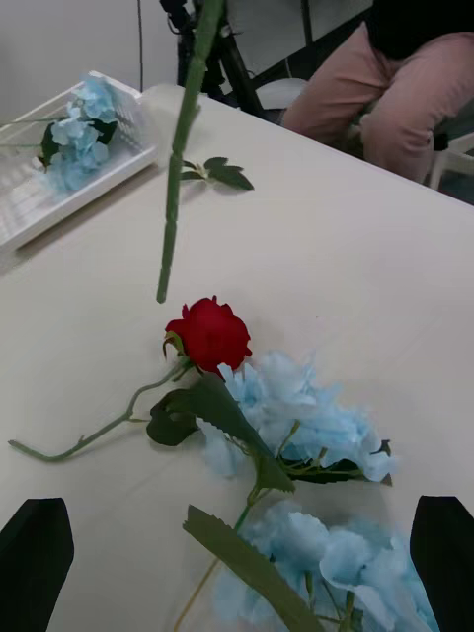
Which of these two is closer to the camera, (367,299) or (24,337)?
(367,299)

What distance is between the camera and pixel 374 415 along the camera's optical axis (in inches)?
13.47

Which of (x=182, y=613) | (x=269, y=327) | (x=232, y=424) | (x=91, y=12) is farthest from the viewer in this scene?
(x=91, y=12)

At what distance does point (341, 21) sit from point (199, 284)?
2.84 meters

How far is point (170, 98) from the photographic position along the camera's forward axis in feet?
2.98

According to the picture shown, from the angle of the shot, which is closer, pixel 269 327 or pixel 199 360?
pixel 199 360

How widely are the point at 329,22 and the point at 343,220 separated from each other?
8.792ft

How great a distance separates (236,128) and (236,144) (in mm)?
58

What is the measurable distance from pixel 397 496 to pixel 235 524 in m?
0.13

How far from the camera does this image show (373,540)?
0.772ft

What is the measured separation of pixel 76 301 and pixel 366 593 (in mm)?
494

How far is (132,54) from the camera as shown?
2.08 meters

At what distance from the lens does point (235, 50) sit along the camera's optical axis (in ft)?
3.44

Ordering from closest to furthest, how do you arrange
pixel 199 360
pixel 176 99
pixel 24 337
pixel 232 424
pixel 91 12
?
pixel 232 424
pixel 199 360
pixel 24 337
pixel 176 99
pixel 91 12

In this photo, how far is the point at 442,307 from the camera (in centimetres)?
38.6

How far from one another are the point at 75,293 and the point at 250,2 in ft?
7.89

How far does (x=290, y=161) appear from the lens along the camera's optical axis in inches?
24.23

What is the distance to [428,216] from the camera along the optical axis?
0.46 meters

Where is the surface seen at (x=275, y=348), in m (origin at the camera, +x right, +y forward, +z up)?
(0.046, 0.414, -0.033)

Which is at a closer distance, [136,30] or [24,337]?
[24,337]

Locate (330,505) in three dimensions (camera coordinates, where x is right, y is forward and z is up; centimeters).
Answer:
(7.9, 30.9, -15.1)

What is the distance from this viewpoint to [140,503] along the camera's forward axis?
0.35 m

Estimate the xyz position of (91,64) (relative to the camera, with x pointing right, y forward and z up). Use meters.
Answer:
(-0.737, 2.013, 1.326)
